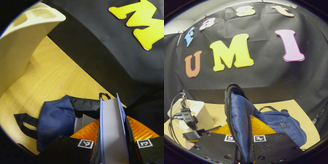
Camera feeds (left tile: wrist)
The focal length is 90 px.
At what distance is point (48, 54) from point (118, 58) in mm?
340

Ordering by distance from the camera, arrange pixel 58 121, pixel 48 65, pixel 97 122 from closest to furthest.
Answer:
pixel 97 122
pixel 58 121
pixel 48 65

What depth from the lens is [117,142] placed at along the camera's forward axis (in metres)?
0.075

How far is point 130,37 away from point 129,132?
0.444 metres

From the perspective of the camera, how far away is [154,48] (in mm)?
298

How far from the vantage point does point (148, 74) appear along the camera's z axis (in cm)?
38.3

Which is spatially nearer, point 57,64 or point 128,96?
point 57,64

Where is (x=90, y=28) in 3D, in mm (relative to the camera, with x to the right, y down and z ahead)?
(11, -294, 340)

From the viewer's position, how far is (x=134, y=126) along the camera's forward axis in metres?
0.085

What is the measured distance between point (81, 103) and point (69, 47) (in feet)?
1.104

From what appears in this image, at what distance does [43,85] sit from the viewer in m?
0.239

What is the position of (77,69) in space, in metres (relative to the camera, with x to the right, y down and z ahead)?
(-0.027, -0.076, 0.452)

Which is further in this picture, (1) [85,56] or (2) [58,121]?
(1) [85,56]

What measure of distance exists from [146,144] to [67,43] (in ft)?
1.616

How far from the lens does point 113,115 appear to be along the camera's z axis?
0.371ft

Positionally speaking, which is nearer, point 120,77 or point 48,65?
point 48,65

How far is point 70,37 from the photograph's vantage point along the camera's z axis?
38.5cm

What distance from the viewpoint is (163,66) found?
322mm

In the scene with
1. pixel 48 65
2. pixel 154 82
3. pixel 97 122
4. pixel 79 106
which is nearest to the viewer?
pixel 97 122

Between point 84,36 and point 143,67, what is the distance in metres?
0.381

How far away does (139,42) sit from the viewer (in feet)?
1.041

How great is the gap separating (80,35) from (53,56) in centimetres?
17.4

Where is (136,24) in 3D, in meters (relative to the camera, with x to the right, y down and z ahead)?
(0.226, -0.340, 0.268)
